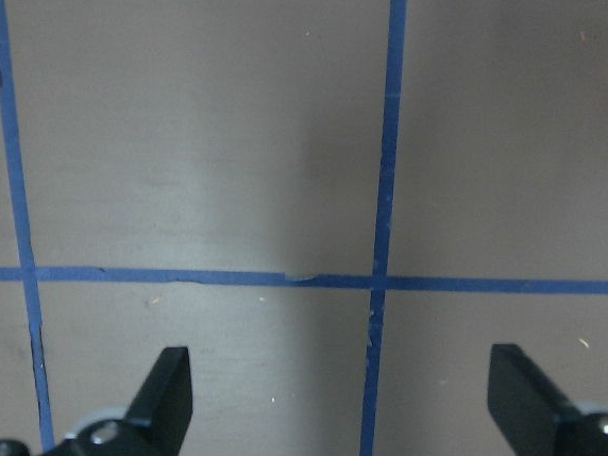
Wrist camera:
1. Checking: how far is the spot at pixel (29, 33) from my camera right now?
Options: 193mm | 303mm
303mm
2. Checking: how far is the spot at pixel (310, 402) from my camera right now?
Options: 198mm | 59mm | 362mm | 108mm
362mm
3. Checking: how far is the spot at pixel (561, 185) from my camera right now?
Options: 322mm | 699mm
322mm
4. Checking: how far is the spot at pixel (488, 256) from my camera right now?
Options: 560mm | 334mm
334mm
